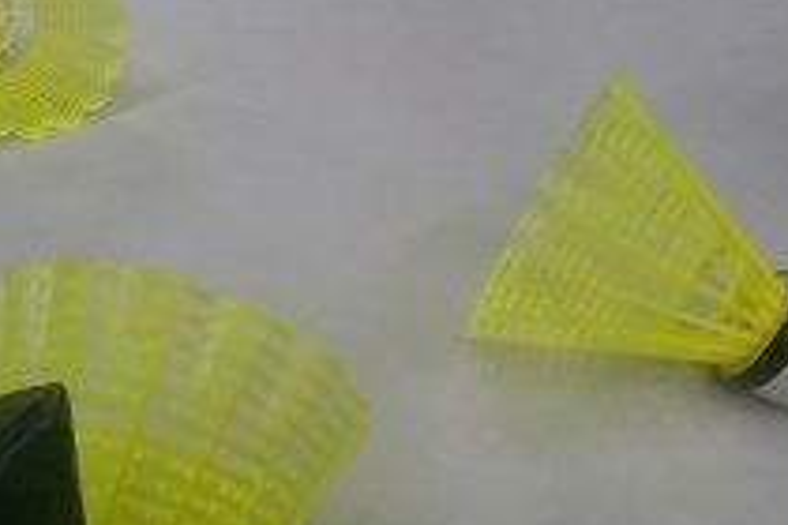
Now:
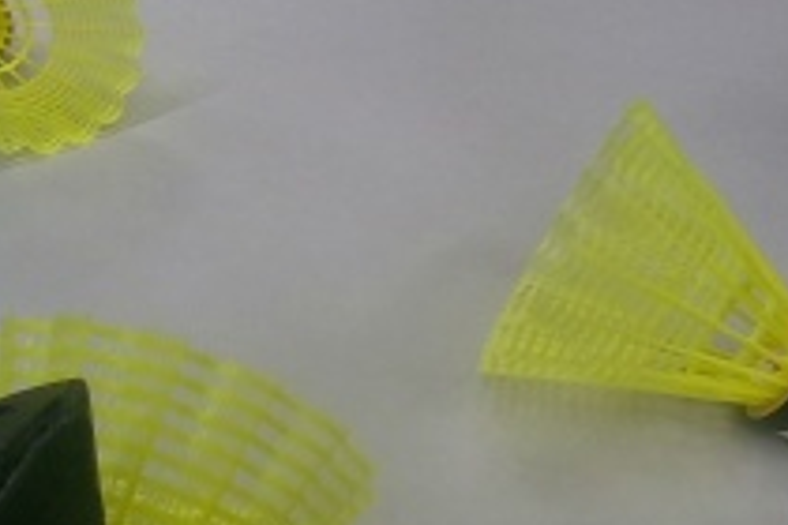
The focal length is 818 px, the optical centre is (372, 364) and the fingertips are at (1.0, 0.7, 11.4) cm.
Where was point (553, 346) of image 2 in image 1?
[539, 308]
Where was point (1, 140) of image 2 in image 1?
out of view
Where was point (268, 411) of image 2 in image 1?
[267, 344]
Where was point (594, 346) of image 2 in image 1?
[578, 307]
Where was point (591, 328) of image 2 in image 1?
[574, 289]
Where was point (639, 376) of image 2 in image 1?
[620, 337]
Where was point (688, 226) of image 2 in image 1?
[665, 192]
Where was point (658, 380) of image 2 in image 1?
[637, 340]
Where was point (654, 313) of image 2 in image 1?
[634, 274]
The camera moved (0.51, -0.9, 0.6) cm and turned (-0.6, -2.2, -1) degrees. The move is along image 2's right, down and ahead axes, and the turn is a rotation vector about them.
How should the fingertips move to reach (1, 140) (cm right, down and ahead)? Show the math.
Same point in image 1: out of view, so can't triangulate
Depth ≈ 23.1 cm
Right of the camera = (x - centre x) × depth / focal length = (1 - 372) × 23.1 / 818 = -10.5 cm
Down from the camera = (y - centre y) × depth / focal length = (140 - 364) × 23.1 / 818 = -6.3 cm
Offset = (right, down, depth) - fingertips = (-10.5, -6.3, 23.1) - (1.0, 0.7, 11.4) = (-11.5, -7.0, 11.7) cm
If I closed now, would that point be between the fingertips? no
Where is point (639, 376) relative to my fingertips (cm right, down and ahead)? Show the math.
Same point in image 1: (620, 337)
Lens distortion: small
Corrected for the turn = (620, 337) rotated by (0.6, 2.2, 1) degrees = (655, 333)
Parallax in y = 333 - 376 = -43 px
Pixels from centre = 333 - 364 = -31 px
Depth = (focal length × move down - pixels from centre × move ahead) / parallax = (818 × (-0.9) - (-31) × 0.6) / (-43) = (-736.2 - (-18.6)) / (-43) = -717.6 / (-43) = 16.7 cm
Right of the camera = (x - centre x) × depth / focal length = (639 - 372) × 16.7 / 818 = 5.5 cm
Down from the camera = (y - centre y) × depth / focal length = (376 - 364) × 16.7 / 818 = 0.2 cm
Offset = (right, down, depth) - fingertips = (5.5, 0.2, 16.7) - (1.0, 0.7, 11.4) = (4.5, -0.5, 5.3) cm
If I closed now, would that point be between the fingertips? no
